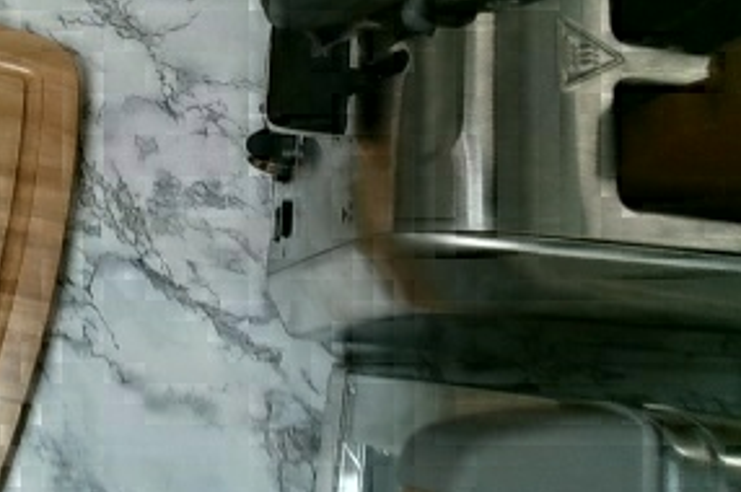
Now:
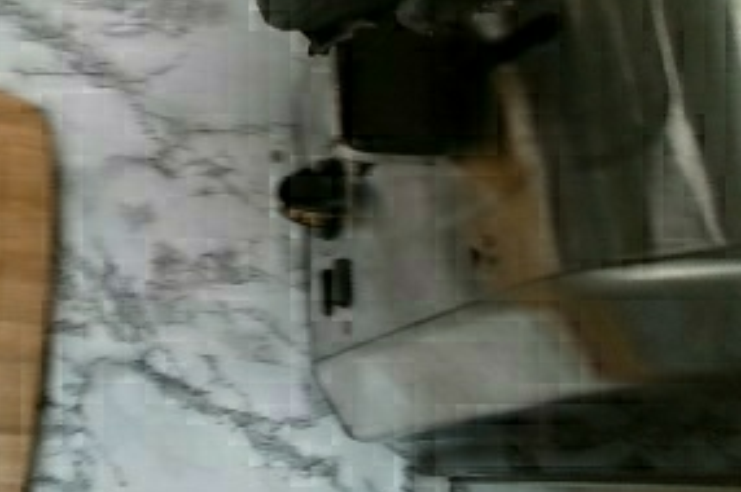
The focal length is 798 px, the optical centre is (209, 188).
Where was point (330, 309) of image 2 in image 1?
[277, 237]
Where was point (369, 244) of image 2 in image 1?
[303, 192]
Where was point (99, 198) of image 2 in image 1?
[118, 129]
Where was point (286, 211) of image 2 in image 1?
[251, 159]
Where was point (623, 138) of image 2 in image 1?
[442, 149]
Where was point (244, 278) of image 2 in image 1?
[226, 204]
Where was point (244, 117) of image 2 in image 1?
[240, 73]
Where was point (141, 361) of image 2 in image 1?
[139, 259]
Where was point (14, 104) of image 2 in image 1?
[53, 48]
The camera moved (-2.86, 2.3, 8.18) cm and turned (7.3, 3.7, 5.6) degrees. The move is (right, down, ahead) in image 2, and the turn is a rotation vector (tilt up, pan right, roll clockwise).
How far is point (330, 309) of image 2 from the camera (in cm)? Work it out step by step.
In image 1: (277, 237)
Lens distortion: small
With the camera's turn undone = (277, 237) rotated by (-7.3, -3.7, -5.6) degrees = (235, 335)
Shift in x = 235 - 330 = -95 px
Pixels from centre = 235 - 209 = 26 px
Depth = (focal length * move right - pixels from centre * move ahead) / shift = (798 * (-2.86) - 26 * 8.18) / (-95) = (-2282.28 - 212.68) / (-95) = -2494.96 / (-95) = 26.3 cm
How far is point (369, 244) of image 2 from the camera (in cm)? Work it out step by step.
In image 1: (303, 192)
Lens distortion: small
With the camera's turn undone = (303, 192) rotated by (-7.3, -3.7, -5.6) degrees = (257, 287)
Shift in x = 257 - 369 = -112 px
Pixels from centre = 257 - 209 = 48 px
Depth = (focal length * move right - pixels from centre * move ahead) / shift = (798 * (-2.86) - 48 * 8.18) / (-112) = (-2282.28 - 392.64) / (-112) = -2674.92 / (-112) = 23.9 cm
